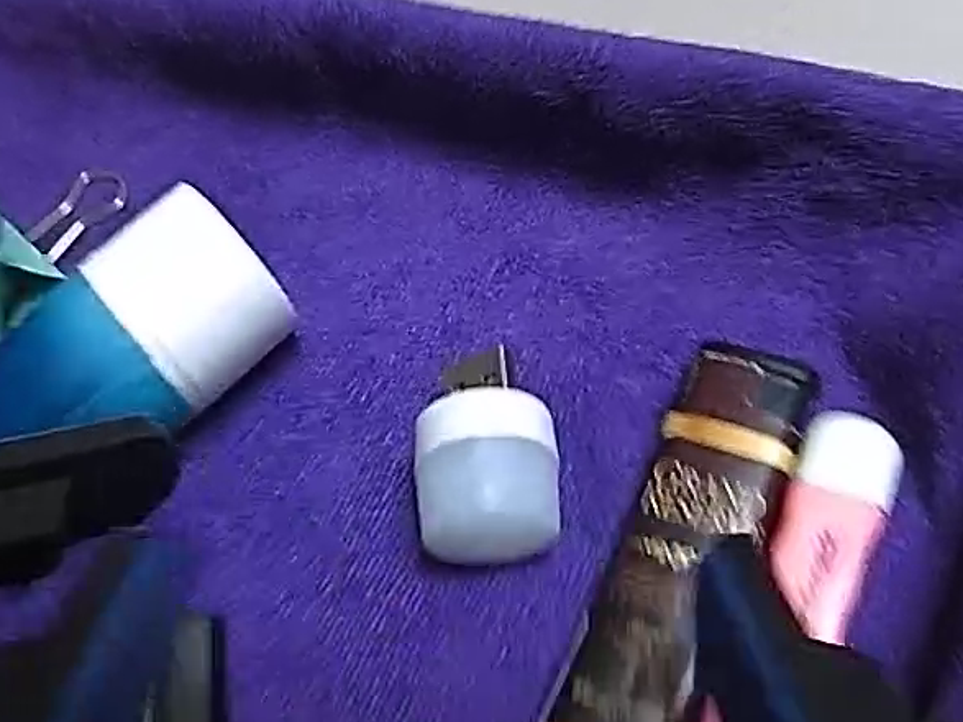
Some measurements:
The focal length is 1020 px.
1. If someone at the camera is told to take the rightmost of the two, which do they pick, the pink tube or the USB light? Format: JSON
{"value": "the pink tube"}
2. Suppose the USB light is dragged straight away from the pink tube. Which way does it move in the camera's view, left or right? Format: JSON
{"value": "left"}
